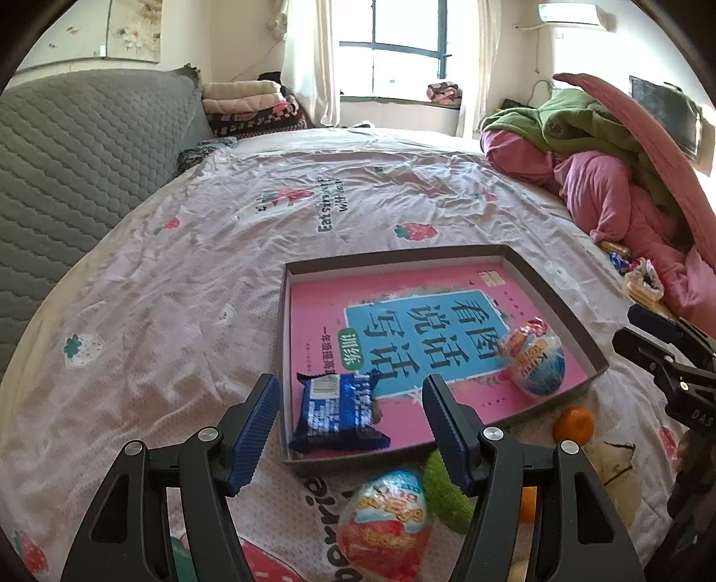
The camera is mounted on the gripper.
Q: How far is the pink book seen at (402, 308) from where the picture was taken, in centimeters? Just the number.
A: 29.4
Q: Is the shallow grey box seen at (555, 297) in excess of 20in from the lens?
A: No.
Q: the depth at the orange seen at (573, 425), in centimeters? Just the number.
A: 15.5
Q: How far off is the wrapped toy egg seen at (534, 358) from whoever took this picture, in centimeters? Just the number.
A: 18.1
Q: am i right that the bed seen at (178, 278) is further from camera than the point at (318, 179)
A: No.
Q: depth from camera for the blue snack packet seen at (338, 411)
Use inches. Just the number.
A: 7.1
